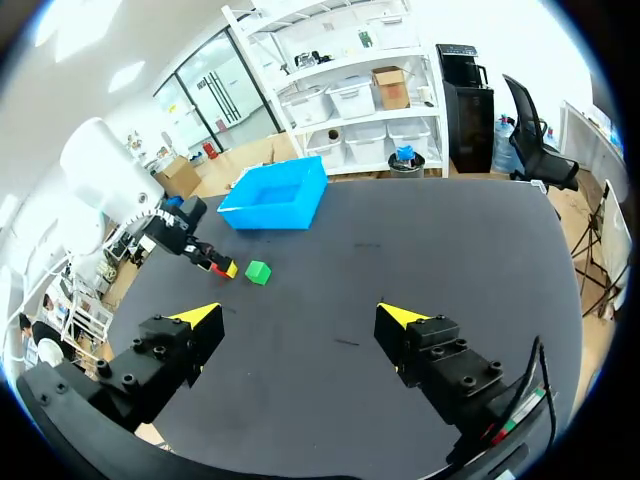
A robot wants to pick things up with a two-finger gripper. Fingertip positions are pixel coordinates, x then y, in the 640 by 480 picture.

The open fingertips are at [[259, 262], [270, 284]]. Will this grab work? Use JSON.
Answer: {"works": true}

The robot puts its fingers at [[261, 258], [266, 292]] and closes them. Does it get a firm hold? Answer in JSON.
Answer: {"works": true}

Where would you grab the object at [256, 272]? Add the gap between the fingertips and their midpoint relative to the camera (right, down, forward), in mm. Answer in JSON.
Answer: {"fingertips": [[250, 295], [273, 258]], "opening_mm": 82, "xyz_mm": [-83, 77, 370]}

